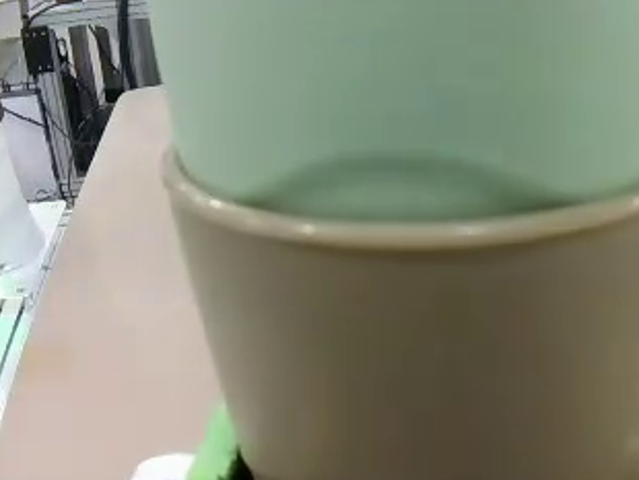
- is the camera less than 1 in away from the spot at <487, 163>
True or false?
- false
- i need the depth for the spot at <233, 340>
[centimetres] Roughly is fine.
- Estimated at 9 cm.
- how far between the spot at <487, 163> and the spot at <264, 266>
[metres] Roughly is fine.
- Around 0.03 m.
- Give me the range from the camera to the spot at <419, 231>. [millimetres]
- It's 72 mm away.
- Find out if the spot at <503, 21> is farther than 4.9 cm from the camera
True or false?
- true
